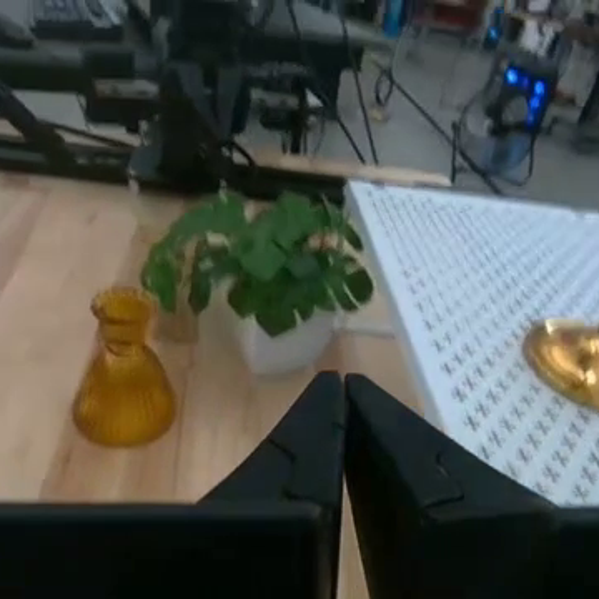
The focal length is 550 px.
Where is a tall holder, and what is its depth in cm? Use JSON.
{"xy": [584, 358], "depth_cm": 25.1}
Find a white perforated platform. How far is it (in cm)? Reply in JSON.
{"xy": [493, 265], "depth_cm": 34.0}
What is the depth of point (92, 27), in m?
0.94
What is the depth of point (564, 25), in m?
3.96
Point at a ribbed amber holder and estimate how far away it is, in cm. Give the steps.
Pixel: (127, 401)
Endpoints: (124, 288), (124, 445)
Size in pixels = 445 − 288 = 157 px
Physical size ≈ 10.2 cm
Depth = focal length × physical size / size in pixels = 550 × 10.2 / 157 = 35.7 cm
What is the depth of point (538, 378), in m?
0.25
